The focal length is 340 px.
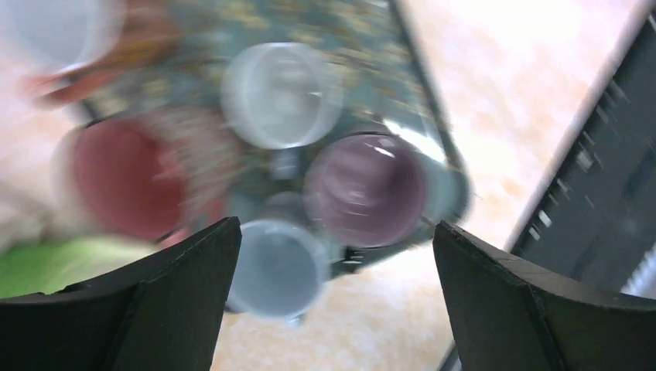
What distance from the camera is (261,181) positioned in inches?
13.10

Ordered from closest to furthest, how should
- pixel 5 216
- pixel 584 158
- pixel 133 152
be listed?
1. pixel 133 152
2. pixel 584 158
3. pixel 5 216

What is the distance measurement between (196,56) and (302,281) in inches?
8.77

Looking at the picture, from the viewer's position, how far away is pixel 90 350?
6.0cm

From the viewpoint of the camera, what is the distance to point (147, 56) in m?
0.260

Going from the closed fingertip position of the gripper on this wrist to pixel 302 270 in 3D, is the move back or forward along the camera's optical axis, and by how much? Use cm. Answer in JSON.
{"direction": "forward", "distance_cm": 13.2}

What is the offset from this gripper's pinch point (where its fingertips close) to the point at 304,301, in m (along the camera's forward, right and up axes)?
(0.114, -0.023, -0.072)

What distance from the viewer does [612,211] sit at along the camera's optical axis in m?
0.318

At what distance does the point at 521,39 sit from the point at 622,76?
0.311 ft

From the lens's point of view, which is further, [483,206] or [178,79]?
[483,206]

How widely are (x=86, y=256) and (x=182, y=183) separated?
0.603 feet

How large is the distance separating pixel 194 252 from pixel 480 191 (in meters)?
0.292

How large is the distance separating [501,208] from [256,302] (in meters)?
0.249

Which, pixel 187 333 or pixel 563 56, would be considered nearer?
pixel 187 333

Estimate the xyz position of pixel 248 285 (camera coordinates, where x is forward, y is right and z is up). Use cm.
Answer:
(27.5, -7.0, -8.3)

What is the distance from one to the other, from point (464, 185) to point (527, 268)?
0.238 meters

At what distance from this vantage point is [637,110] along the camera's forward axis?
0.294 m

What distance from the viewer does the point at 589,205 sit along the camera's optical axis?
320 millimetres

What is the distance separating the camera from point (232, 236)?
0.455 feet

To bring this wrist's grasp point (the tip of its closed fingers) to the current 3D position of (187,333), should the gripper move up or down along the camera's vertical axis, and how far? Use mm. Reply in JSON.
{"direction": "down", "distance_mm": 25}

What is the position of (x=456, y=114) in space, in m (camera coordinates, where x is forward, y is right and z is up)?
(0.309, 0.114, 0.066)

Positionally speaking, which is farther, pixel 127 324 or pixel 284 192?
pixel 284 192

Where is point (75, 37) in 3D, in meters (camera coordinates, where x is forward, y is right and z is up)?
(0.231, -0.181, 0.104)

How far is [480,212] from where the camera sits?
334mm

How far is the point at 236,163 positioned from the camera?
30.3 centimetres

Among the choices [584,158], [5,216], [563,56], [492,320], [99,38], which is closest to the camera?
[492,320]

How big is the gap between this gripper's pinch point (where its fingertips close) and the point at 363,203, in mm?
176
